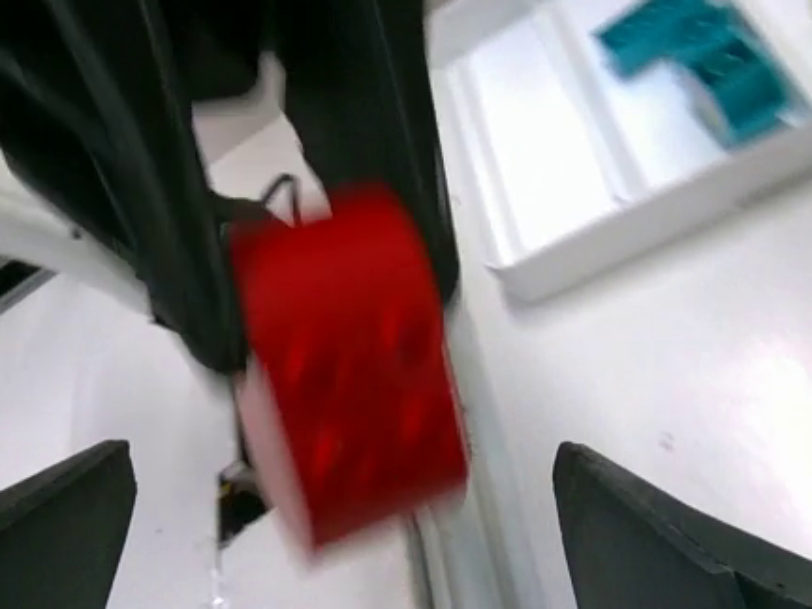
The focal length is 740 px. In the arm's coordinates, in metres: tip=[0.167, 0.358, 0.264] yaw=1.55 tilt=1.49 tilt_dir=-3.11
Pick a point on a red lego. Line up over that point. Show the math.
Red lego: at (346, 406)
Going straight down, the gripper lands at: (340, 459)
Gap right in the image ≈ 0.020 m
Gap up in the image ≈ -0.008 m, after correcting for the viewing angle (in raw pixels, the point is above the landing spot)
Image right, in the arm's axes = (cos(yaw), sin(yaw)) = (cos(1.55), sin(1.55)) = (0.021, 1.000)
Image up, in the arm's axes = (-sin(yaw), cos(yaw)) = (-1.000, 0.021)
Move = gap right × image right + gap up × image up = 0.020 × (0.021, 1.000) + (-0.008) × (-1.000, 0.021) = (0.008, 0.020) m
New position = tip + move = (0.167, 0.358) + (0.008, 0.020) = (0.175, 0.378) m
Length of the move = √(0.008² + 0.020²) = 0.022 m
Already lined up (within 0.02 m)? 0.022 ≥ 0.02, so no
